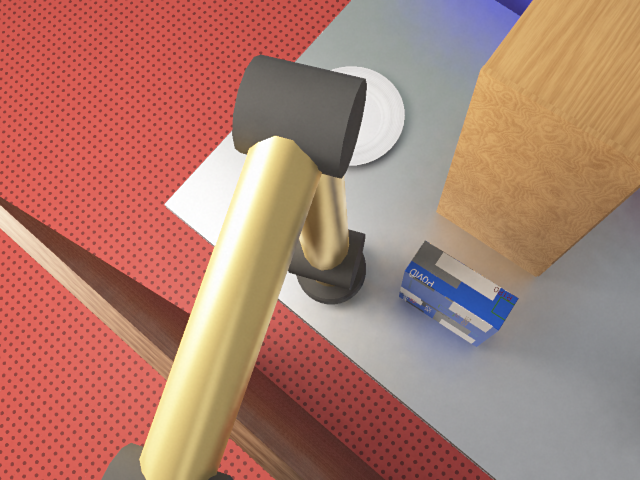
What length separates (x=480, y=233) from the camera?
1.182 meters

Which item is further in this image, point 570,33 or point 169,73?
point 169,73

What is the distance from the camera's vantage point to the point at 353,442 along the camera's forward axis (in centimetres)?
193.7

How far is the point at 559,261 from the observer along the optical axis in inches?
47.00

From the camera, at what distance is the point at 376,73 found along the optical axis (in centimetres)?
130.4

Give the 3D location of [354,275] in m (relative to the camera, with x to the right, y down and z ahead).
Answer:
(0.057, 0.059, 1.099)

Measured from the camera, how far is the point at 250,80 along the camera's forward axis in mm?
604

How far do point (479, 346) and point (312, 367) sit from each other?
0.915 m

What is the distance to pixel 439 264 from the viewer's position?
0.994m

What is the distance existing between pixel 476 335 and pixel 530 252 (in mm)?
168

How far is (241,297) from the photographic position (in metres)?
0.603

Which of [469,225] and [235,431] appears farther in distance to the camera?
[469,225]

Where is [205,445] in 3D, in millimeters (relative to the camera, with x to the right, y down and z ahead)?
(-105, 188, 605)

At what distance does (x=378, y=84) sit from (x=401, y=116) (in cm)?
8.4

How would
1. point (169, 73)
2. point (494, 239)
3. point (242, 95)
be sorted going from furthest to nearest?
point (169, 73) → point (494, 239) → point (242, 95)

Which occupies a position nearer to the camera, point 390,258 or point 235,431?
point 235,431

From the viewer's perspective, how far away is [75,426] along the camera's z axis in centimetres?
200.7

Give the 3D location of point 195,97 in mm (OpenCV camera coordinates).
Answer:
(-430, -492, 2281)

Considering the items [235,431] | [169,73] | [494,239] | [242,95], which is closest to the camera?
[242,95]

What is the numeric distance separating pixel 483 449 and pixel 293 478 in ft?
1.708

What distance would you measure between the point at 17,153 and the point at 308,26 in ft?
3.604

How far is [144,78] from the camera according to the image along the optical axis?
231.5 cm

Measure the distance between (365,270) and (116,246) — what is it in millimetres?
1225
